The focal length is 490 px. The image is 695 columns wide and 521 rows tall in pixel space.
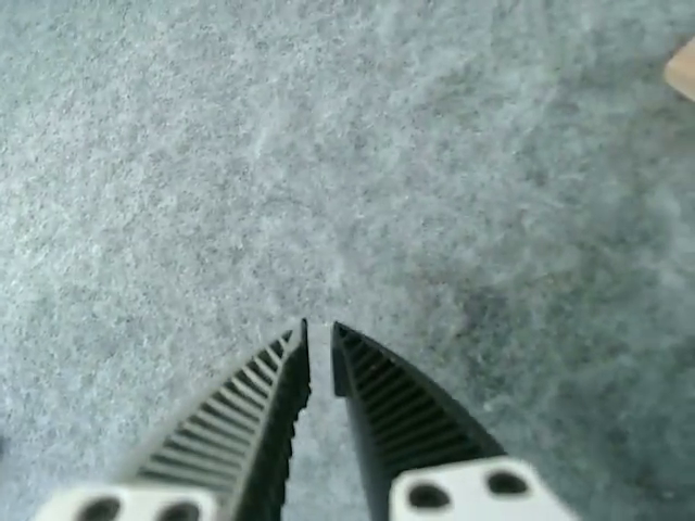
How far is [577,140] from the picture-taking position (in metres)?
0.146

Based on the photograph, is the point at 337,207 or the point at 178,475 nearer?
the point at 178,475

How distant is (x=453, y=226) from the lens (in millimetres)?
155

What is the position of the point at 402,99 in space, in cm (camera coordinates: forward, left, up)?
(17.3, -2.0, 6.0)

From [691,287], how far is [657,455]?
4.3cm

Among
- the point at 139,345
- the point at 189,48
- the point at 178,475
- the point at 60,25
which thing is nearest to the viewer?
the point at 178,475

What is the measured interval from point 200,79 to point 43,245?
110 millimetres

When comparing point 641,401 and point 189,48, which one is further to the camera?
point 189,48

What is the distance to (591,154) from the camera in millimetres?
143

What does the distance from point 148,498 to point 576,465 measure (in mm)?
107

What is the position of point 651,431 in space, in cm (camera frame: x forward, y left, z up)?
(12.4, -7.7, -4.1)

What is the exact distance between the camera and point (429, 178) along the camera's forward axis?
0.533 feet

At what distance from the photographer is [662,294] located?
0.129 m

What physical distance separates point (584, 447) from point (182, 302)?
147 millimetres

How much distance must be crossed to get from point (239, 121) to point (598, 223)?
139 mm

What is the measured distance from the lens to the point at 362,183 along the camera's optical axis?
0.565 ft

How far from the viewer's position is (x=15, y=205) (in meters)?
0.253

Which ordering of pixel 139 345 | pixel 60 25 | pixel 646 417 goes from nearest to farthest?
pixel 646 417
pixel 139 345
pixel 60 25

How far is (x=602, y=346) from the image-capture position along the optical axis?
0.433ft

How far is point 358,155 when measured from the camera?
0.175 m

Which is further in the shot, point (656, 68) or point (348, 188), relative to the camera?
point (348, 188)

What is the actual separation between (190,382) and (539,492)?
0.144m

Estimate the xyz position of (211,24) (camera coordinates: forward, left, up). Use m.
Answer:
(0.222, 0.061, 0.110)
